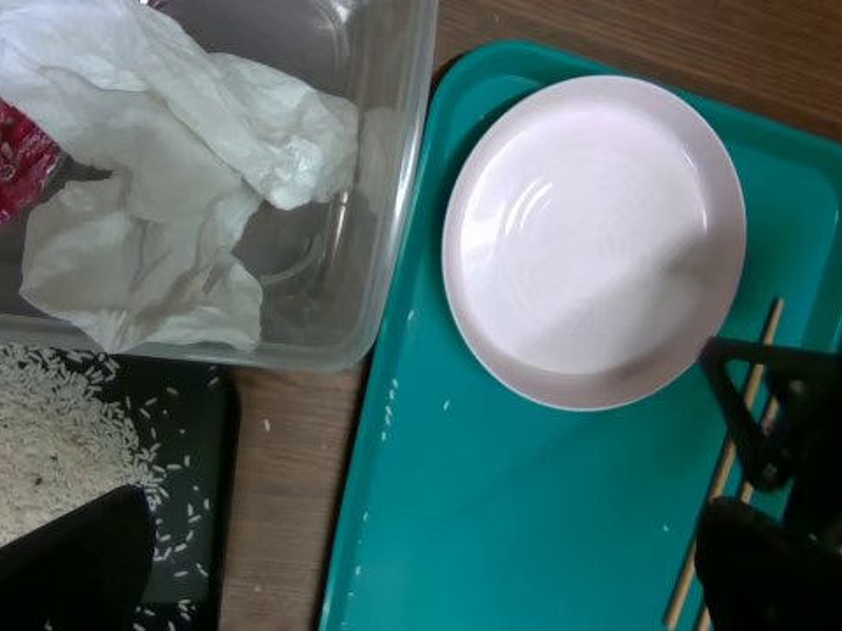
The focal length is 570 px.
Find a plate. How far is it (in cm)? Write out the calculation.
Position in the image: (595, 230)
Edge pixels: (593, 77), (593, 409)
Size in pixels = 409 - 77 = 332 px
Real size ≈ 18.6 cm
Distance = focal length * real size / size in pixels = 570 * 18.6 / 332 = 31.9 cm
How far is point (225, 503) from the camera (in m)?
0.315
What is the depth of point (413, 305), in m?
0.320
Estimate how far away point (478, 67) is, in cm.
29.5
